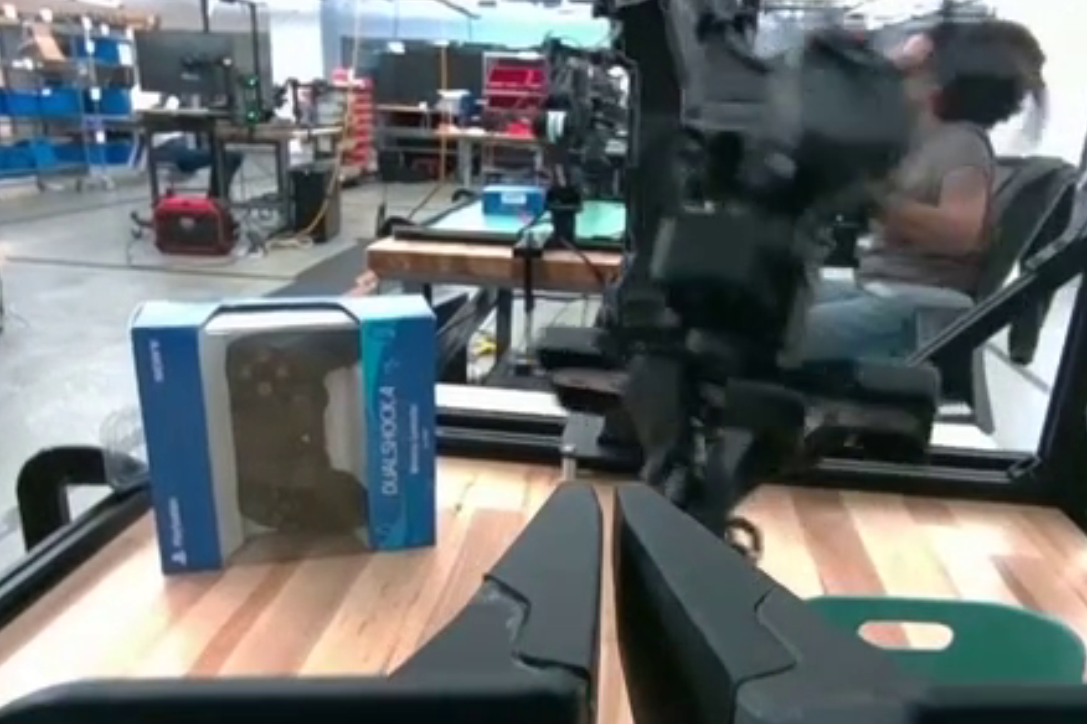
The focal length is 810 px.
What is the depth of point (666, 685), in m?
0.078
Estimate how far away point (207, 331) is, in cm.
47.8
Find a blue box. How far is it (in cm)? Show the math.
Pixel: (284, 380)
Edges: (145, 438), (433, 428)
Size in the image = sqrt((433 - 145)**2 + (438 - 428)**2) = 288 px
Actual size ~ 17.5 cm
Depth = focal length * actual size / size in the image = 810 * 17.5 / 288 = 49.2 cm
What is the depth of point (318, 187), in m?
4.691
